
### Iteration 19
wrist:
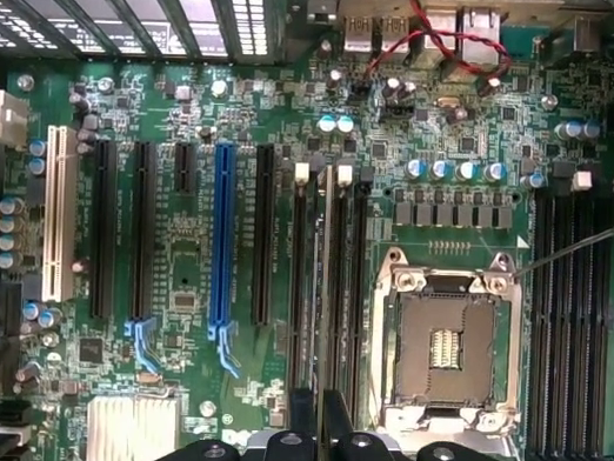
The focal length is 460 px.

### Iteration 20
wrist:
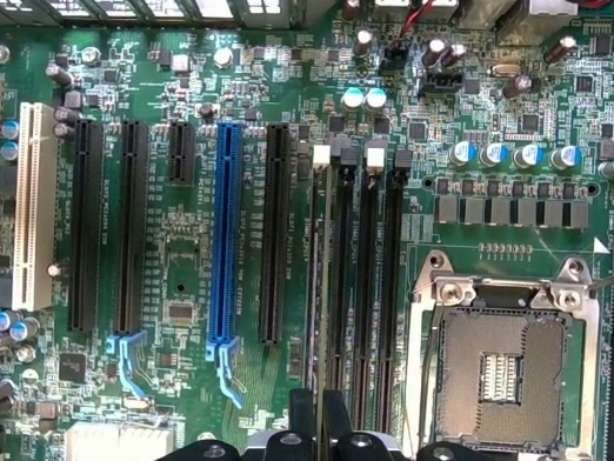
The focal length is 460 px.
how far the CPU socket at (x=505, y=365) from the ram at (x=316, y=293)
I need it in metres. 0.083 meters.

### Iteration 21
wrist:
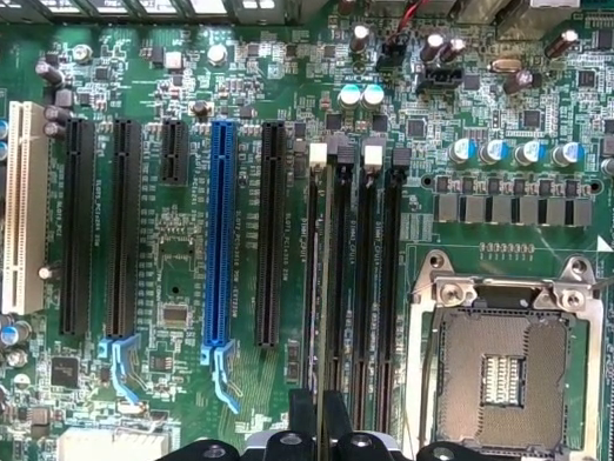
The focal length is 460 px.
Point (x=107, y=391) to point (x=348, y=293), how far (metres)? 0.111 meters.
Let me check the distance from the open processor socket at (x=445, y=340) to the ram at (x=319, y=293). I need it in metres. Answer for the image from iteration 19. 0.070 meters.
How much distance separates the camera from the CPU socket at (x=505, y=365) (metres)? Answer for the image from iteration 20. 0.196 meters.
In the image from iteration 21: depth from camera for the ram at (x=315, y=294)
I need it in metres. 0.192 meters.
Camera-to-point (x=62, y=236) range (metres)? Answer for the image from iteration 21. 0.184 meters.
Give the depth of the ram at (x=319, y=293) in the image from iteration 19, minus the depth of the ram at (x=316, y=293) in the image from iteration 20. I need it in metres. 0.040 meters.
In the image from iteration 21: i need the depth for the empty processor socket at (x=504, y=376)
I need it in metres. 0.191 meters.
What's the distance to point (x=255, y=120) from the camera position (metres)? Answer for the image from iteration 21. 0.193 meters.
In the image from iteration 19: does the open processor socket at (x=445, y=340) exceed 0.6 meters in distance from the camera No.
